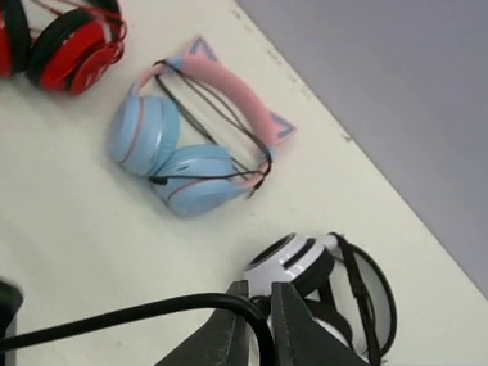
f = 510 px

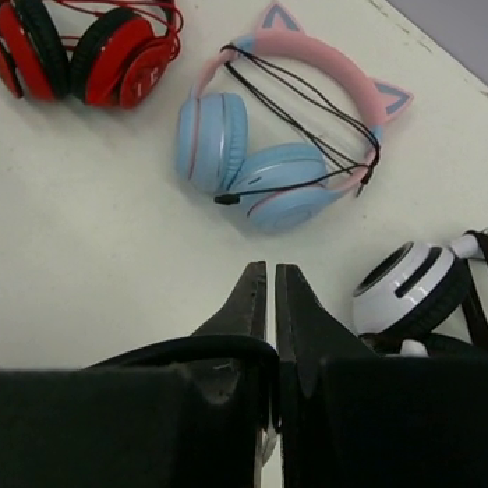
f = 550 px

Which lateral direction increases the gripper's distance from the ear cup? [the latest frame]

right

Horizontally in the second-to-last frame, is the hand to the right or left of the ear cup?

right

